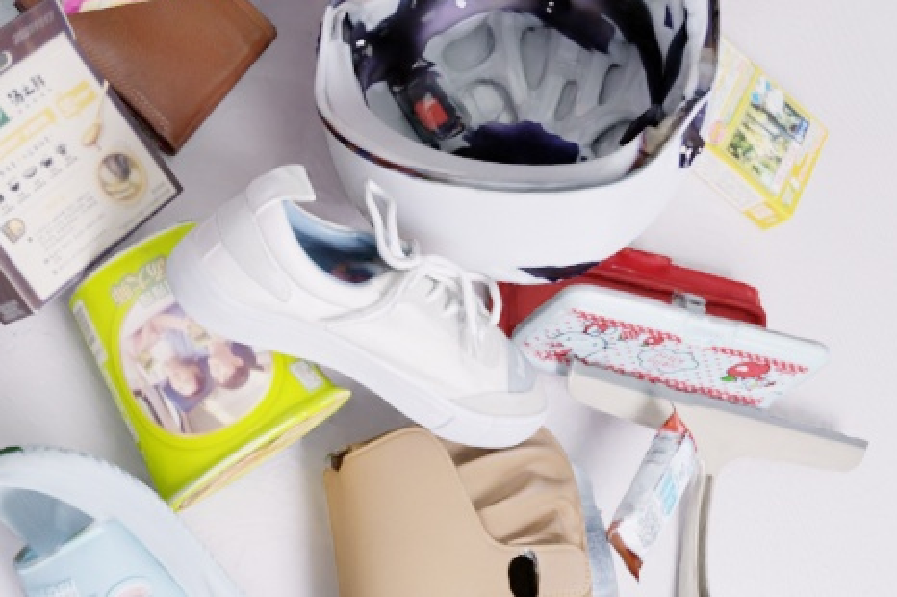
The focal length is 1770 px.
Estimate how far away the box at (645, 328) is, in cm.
107.9
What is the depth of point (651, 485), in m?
1.004
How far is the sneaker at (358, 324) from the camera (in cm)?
90.5
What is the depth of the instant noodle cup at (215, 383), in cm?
90.9
